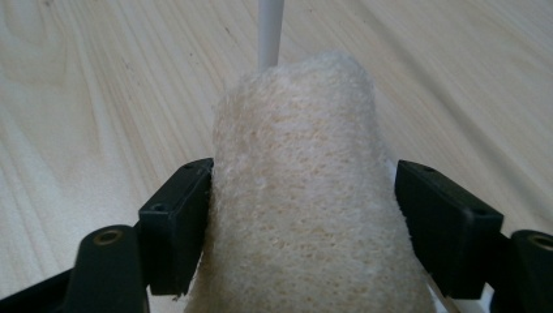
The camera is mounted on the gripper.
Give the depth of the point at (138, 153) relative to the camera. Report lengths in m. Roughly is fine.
0.14 metres from the camera.

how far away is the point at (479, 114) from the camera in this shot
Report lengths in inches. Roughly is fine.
6 inches from the camera.

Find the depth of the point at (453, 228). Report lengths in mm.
The point at (453, 228) sits about 68 millimetres away.

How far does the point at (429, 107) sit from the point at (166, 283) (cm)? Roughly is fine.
Looks like 15 centimetres.

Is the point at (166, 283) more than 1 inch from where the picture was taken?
Yes.

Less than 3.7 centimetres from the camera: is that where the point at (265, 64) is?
No.

